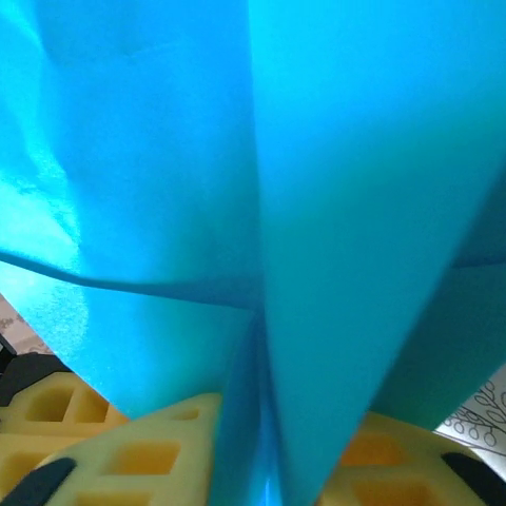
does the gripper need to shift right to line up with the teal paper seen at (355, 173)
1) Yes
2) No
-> 1)
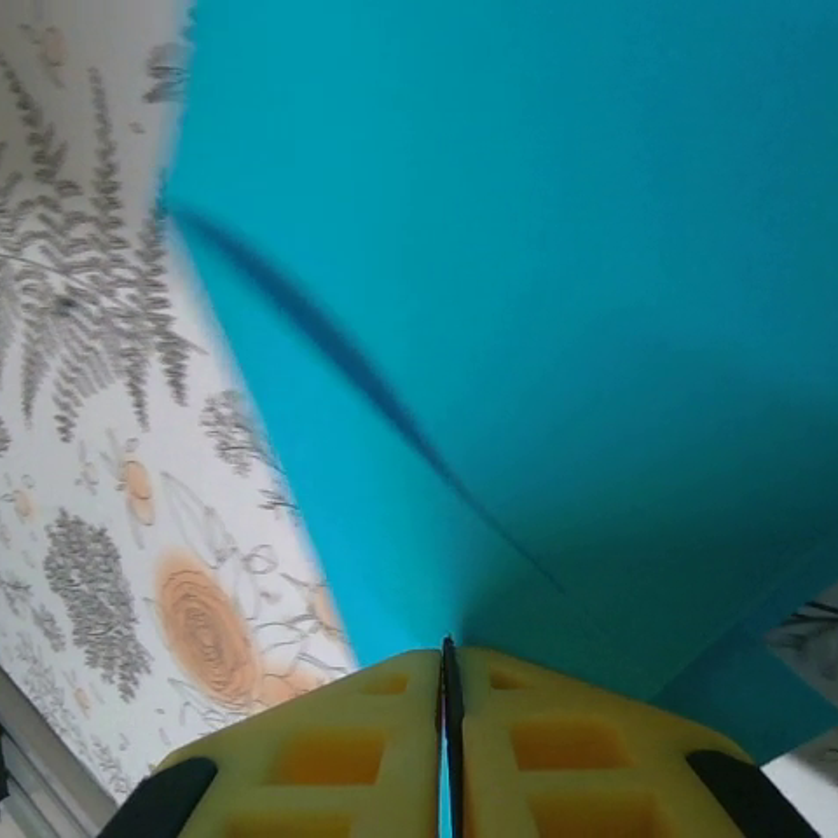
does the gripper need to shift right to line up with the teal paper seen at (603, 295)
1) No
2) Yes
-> 2)
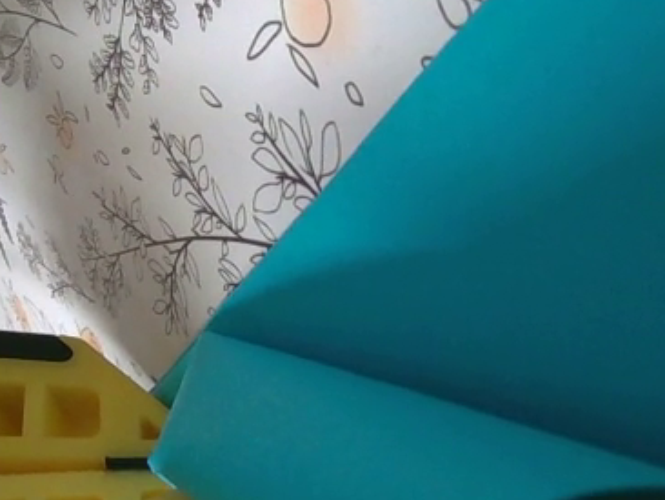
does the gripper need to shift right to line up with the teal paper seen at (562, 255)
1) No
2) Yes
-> 2)
